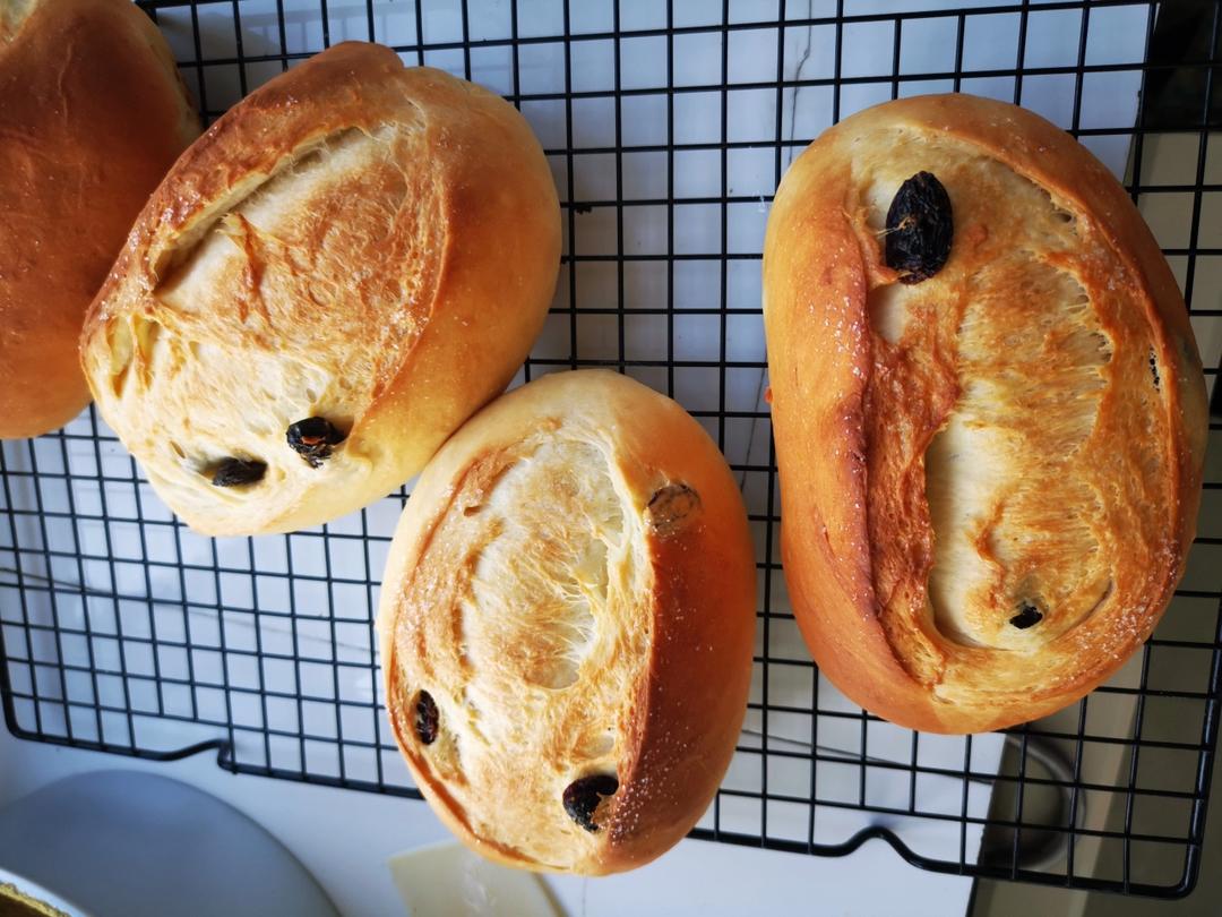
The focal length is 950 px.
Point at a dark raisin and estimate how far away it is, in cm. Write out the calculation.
Location: (919, 229)
Edges: (912, 283), (927, 172)
Apparent size = √((927 − 912)² + (283 − 172)²) = 112 px
Real size ≈ 2.4 cm
Distance = focal length × real size / apparent size = 950 × 2.4 / 112 = 20.4 cm
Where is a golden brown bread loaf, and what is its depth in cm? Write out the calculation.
Location: (974, 413)
Edges: (945, 95), (1004, 721)
Apparent size = √((1004 − 945)² + (721 − 95)²) = 629 px
Real size ≈ 14.0 cm
Distance = focal length × real size / apparent size = 950 × 14.0 / 629 = 21.1 cm
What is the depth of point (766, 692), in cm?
29.4
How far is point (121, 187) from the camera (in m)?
0.265
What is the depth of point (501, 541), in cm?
23.9
